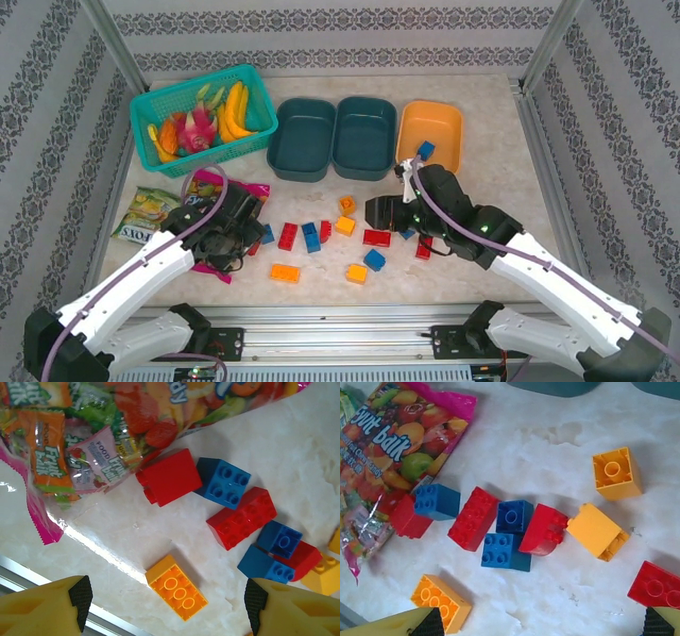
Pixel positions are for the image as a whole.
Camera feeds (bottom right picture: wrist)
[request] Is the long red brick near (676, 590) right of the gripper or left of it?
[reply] right
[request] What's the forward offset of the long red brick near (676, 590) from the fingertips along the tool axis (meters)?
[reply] It's 0.124 meters.
